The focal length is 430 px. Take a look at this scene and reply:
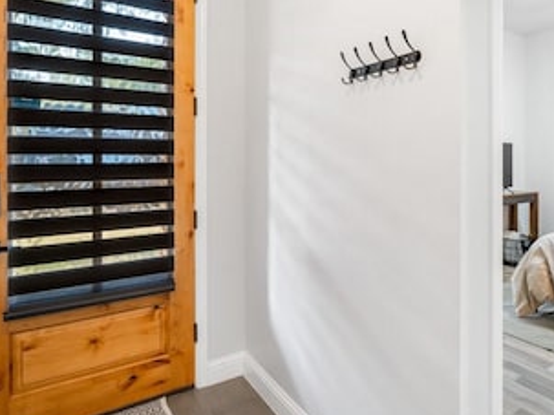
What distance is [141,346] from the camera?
265cm

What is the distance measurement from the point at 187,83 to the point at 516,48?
15.2ft

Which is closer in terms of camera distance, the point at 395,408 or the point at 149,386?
the point at 395,408

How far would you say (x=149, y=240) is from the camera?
254cm

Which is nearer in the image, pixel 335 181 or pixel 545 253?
pixel 335 181

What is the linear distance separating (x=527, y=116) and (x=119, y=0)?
5.03 metres

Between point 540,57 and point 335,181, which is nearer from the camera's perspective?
point 335,181

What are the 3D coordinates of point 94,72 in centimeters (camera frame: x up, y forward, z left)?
(67, 234, 82)

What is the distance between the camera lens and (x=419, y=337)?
1.38 m

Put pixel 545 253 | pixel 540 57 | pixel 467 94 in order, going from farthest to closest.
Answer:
pixel 540 57, pixel 545 253, pixel 467 94

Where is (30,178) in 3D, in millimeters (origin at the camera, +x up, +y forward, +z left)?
(161, 2315, 1032)

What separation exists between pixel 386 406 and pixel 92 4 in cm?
223

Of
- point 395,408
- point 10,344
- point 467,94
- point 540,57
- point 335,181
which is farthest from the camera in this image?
point 540,57

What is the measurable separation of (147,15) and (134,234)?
1134 mm

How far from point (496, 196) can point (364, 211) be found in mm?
522

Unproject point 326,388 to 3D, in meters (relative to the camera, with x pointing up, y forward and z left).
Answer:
(-0.75, 1.95, -0.24)

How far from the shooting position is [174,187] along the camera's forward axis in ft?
8.48

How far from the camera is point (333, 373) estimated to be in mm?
1894

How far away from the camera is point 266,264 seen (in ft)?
8.26

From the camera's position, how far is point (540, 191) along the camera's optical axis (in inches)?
199

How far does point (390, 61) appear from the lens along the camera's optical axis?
1.38m

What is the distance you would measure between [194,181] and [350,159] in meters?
1.17

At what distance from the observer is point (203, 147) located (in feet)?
8.60
